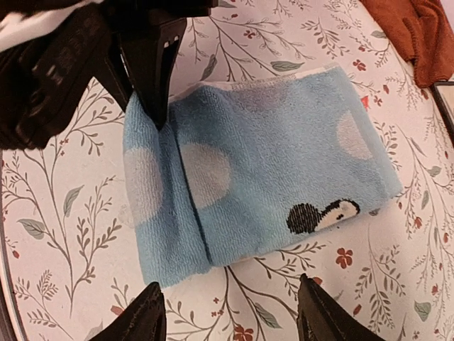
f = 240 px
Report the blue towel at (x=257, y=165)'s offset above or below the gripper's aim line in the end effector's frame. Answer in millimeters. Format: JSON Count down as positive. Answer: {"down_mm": -22}
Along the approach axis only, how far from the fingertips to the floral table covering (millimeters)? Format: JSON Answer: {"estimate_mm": 34}
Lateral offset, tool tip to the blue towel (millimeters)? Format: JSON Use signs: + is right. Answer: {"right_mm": 19}
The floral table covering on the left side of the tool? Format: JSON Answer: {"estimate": true}
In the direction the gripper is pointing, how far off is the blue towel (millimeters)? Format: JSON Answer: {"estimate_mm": 82}
